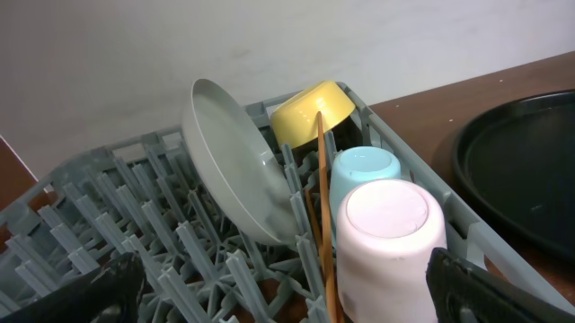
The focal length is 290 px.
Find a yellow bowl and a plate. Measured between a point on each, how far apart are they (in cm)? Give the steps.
Yellow bowl: pixel (322, 98), depth ~ 35.1 cm
Plate: pixel (240, 171), depth ~ 32.6 cm
Offset across the image ~ 12.9 cm
Depth offset = 35.1 - 32.6 = 2.5 cm
Distance = sqrt(offset across the image**2 + depth offset**2) = sqrt(12.9**2 + 2.5**2) = 13.1 cm
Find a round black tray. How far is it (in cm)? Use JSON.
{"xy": [514, 151], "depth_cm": 37.0}
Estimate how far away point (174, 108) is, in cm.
59.1
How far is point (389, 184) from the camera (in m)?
0.182
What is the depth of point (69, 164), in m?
0.479
